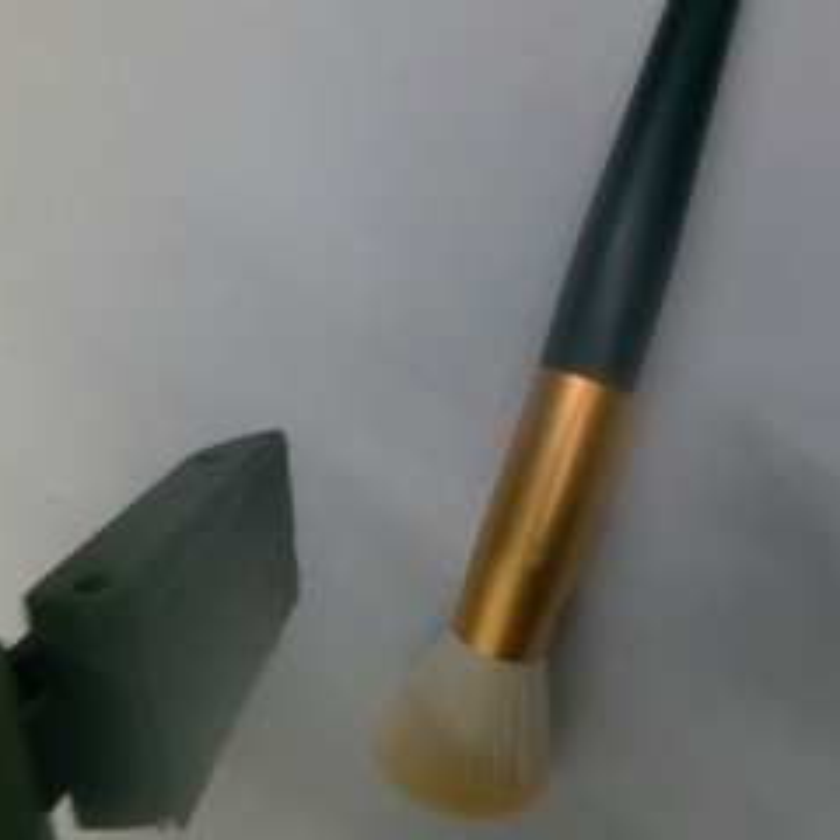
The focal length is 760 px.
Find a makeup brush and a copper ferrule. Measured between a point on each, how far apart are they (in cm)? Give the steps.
Makeup brush: pixel (467, 722), depth ≈ 11.7 cm
Copper ferrule: pixel (544, 512), depth ≈ 12.3 cm
Gap in the image plane ≈ 3.4 cm
Depth gap = 12.3 - 11.7 = 0.6 cm
Straight-line distance = √(gap in the image plane² + depth gap²) = √(3.4² + 0.6²) = 3.5 cm
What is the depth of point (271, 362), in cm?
14.3
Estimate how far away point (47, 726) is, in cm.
6.1
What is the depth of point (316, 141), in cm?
14.0
